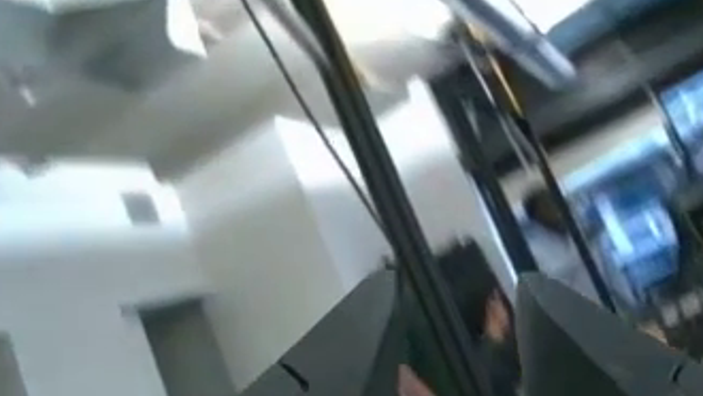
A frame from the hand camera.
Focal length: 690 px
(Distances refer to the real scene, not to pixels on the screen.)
How far from the spot at (640, 128) is the spot at (180, 390)? Answer: 3.71 m.
The spot at (69, 141) is how far from the camera? Answer: 4.53 m.
Need depth of the spot at (235, 348) from the camera. Answer: 5.39 m.
How far do you reckon the spot at (480, 375) is from the spot at (235, 348)? Answer: 4.75 m.
For the spot at (518, 186) and the spot at (518, 13), whose distance to the camera is larger? Answer: The spot at (518, 186).
Distance of the spot at (480, 375) from the lens? Answer: 0.84 m.
From where this photo was taken, how far away is the spot at (180, 390)? Answer: 5.09 m.
